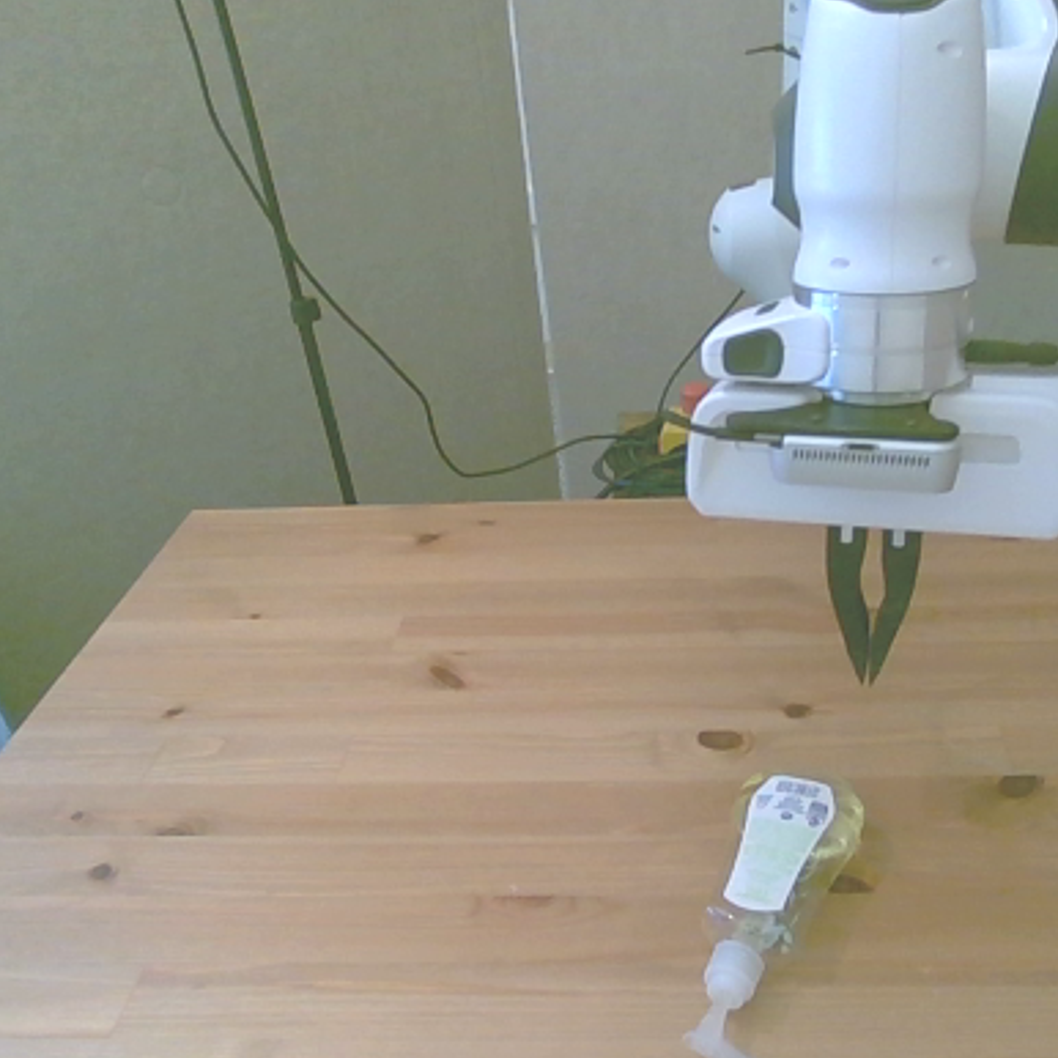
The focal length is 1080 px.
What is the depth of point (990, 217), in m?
0.553
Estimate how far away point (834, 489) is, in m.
0.555
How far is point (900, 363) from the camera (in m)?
0.496
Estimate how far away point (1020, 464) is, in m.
0.523
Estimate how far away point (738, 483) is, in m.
0.568
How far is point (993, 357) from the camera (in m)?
0.518
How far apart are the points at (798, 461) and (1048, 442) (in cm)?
12.1
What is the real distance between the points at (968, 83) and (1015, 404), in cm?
14.3
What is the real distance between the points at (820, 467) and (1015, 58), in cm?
22.3
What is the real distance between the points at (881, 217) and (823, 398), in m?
0.096
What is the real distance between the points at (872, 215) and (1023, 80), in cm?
13.1
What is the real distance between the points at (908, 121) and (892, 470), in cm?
16.4
